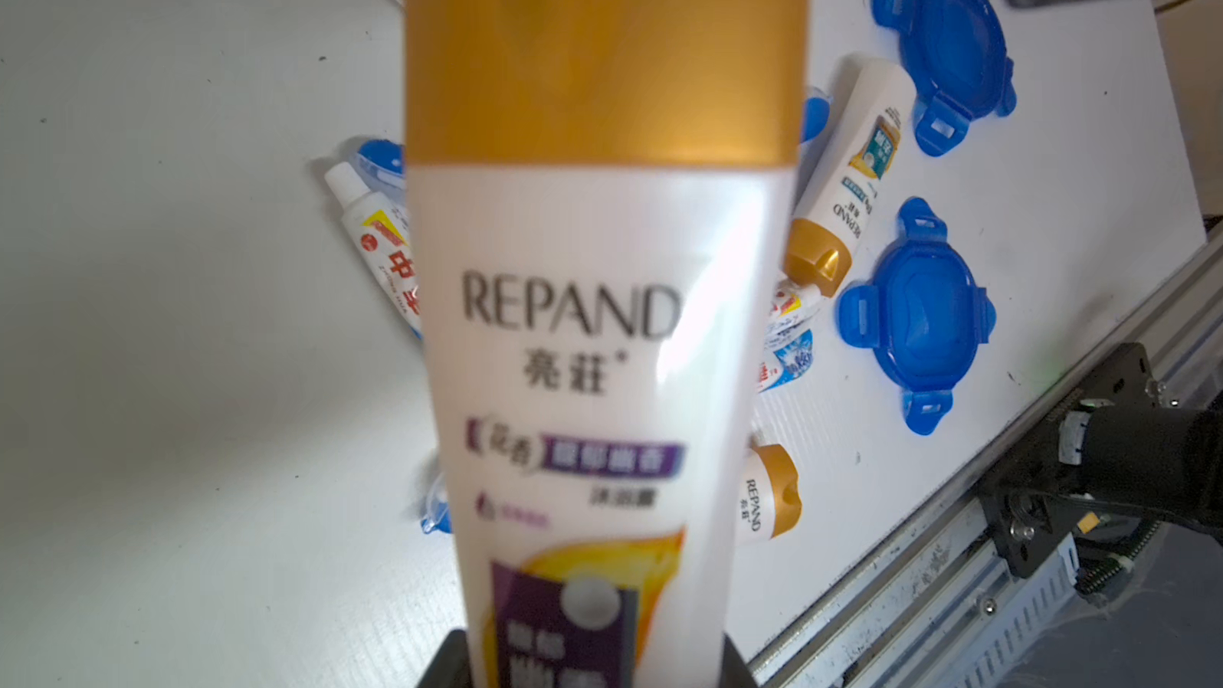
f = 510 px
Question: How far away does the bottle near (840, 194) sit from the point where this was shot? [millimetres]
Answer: About 255mm from the camera.

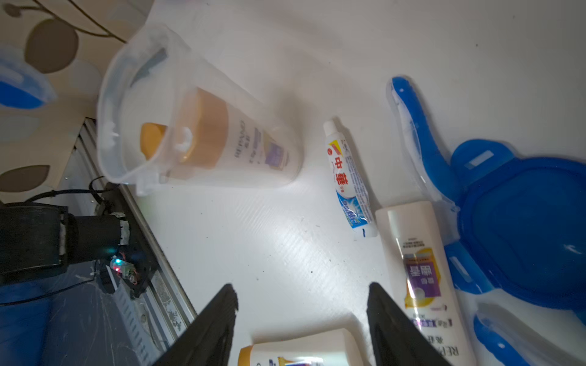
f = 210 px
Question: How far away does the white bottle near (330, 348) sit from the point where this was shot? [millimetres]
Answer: About 171mm from the camera.

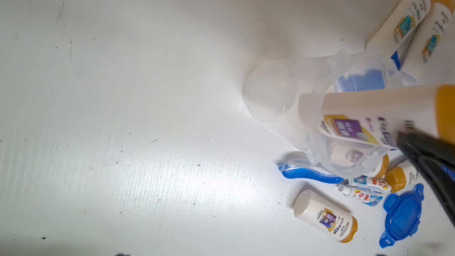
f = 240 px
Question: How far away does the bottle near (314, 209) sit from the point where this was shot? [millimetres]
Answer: About 323mm from the camera.

